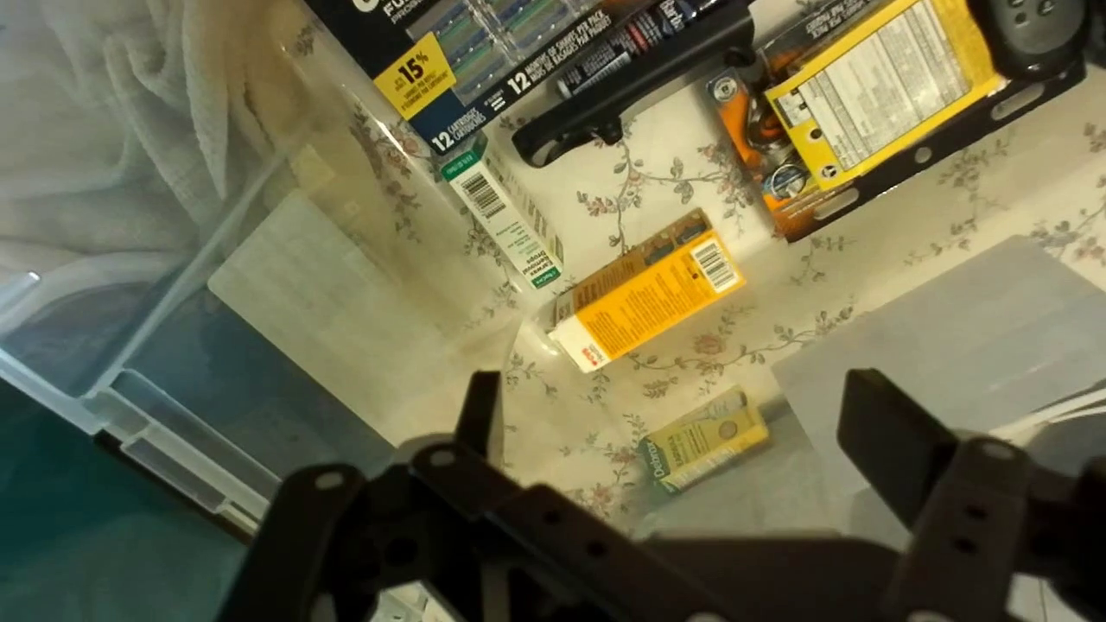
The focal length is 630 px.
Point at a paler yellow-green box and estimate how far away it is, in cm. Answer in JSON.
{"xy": [703, 438], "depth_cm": 53.7}
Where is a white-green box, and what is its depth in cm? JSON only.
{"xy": [505, 220], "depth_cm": 41.3}
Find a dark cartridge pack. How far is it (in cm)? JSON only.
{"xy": [467, 61], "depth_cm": 38.9}
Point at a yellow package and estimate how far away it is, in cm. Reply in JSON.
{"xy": [890, 87], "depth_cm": 38.8}
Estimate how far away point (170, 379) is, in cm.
23.1
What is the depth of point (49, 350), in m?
0.216
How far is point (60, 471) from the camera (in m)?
0.273
